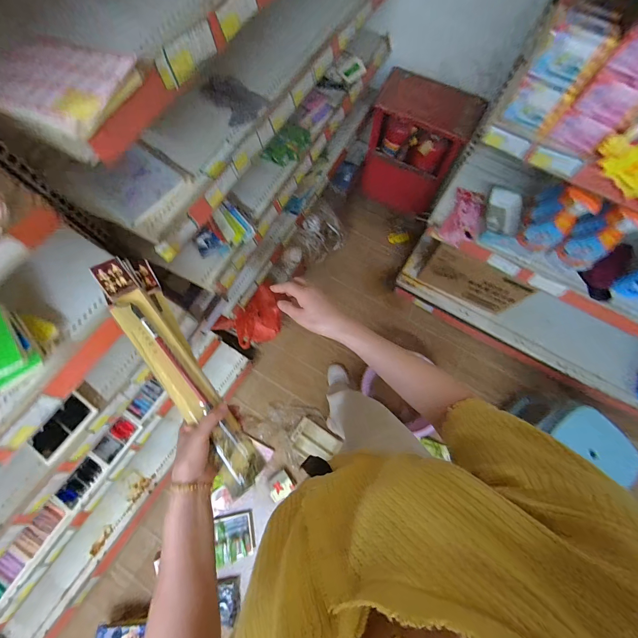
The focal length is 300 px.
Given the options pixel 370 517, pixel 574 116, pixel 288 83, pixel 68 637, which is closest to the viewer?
pixel 370 517

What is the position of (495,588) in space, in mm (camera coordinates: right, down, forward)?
(106, 163, 182)

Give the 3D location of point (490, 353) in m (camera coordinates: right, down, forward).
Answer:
(0.805, 0.161, 1.413)

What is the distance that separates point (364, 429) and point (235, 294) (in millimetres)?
626

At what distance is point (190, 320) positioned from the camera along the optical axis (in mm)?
829

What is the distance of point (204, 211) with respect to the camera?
25.25 inches

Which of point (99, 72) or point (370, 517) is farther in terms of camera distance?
point (99, 72)

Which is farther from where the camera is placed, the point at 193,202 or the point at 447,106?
the point at 447,106

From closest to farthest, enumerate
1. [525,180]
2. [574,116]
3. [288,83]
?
[574,116] < [288,83] < [525,180]

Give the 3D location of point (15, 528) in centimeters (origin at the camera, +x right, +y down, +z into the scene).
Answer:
(-66.7, 45.9, 66.3)

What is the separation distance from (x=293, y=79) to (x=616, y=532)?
37.43 inches

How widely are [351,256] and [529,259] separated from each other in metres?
0.832

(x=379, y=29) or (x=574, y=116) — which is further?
(x=379, y=29)

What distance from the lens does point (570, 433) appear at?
1.049m

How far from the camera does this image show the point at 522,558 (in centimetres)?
19.0

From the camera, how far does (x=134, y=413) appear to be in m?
0.939

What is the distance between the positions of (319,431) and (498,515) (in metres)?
1.161

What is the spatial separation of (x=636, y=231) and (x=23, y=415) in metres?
1.399

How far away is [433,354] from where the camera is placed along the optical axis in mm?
1514

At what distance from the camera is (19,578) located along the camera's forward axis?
0.810 metres

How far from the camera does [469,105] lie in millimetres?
1112

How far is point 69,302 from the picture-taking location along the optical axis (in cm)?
55.6

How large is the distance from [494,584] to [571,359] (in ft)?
4.744
